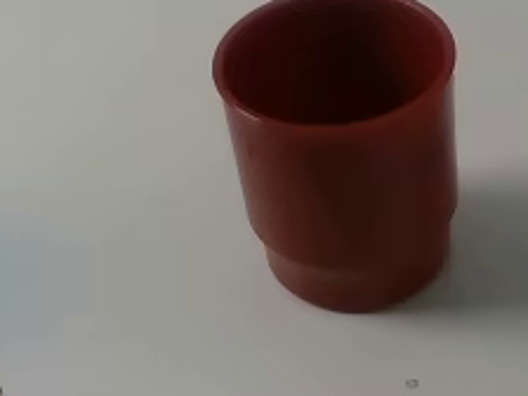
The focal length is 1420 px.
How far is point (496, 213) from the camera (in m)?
0.554
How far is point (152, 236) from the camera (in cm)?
55.2
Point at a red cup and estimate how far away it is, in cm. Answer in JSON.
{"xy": [335, 76], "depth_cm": 51.9}
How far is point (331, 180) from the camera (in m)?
0.467
